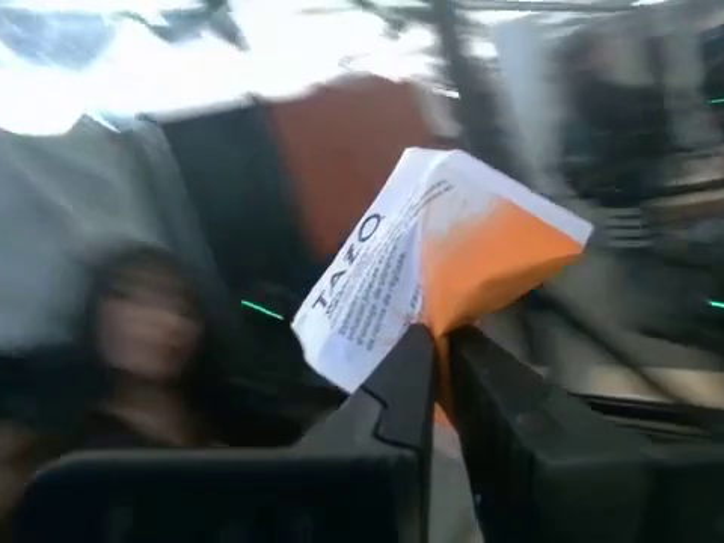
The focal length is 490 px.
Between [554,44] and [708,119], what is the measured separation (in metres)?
0.299

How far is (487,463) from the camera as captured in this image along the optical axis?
0.079 meters

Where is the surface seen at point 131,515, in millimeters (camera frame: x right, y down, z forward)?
(-16, 17, 36)

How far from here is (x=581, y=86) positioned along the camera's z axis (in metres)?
0.869

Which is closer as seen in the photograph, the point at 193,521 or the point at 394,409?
the point at 193,521

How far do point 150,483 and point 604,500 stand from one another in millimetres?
38

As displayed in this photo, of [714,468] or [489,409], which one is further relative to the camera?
[489,409]

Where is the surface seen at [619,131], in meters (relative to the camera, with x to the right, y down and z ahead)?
(0.474, -0.257, 0.859)

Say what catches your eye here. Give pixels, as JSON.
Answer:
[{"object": "white-and-orange tea sachet", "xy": [429, 272]}]

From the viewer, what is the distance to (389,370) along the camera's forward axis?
79 millimetres

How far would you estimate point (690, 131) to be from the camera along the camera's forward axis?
784 mm

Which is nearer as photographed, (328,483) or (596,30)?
(328,483)

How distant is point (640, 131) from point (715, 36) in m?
0.195

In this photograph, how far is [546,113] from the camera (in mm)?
866

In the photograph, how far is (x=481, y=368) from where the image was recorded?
0.080 metres

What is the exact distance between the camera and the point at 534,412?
2.55 inches

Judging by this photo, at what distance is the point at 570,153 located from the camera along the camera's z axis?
2.870 ft
